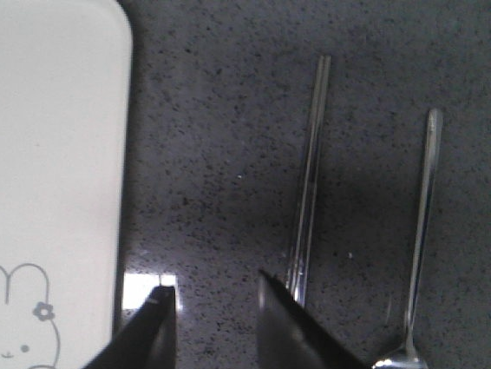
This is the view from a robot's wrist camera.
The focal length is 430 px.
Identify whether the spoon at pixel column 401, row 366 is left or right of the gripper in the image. Right
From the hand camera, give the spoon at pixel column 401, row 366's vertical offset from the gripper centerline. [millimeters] Down 111 mm
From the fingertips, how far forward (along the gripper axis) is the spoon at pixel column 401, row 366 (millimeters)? 105 mm
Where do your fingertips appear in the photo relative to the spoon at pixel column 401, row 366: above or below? Above
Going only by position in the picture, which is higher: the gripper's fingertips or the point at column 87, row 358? The gripper's fingertips
